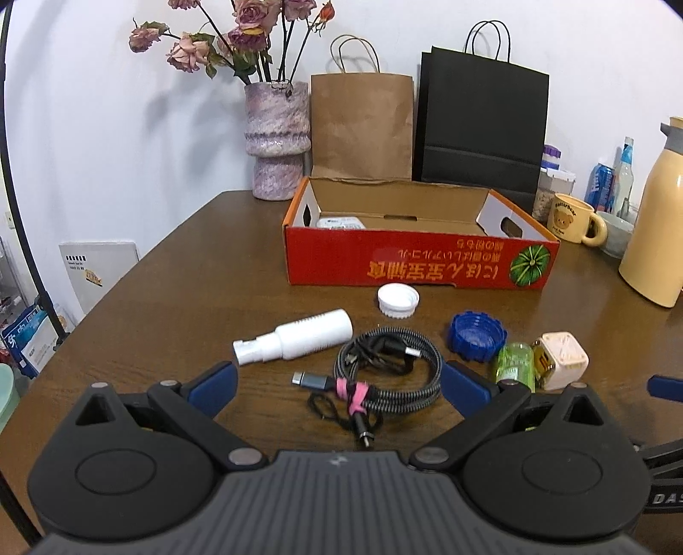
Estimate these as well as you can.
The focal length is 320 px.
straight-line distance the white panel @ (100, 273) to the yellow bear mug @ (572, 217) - 1329 millimetres.
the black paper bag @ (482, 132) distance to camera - 503 millimetres.
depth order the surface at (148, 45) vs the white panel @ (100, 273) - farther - The white panel @ (100, 273).
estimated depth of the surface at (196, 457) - 54 millimetres.
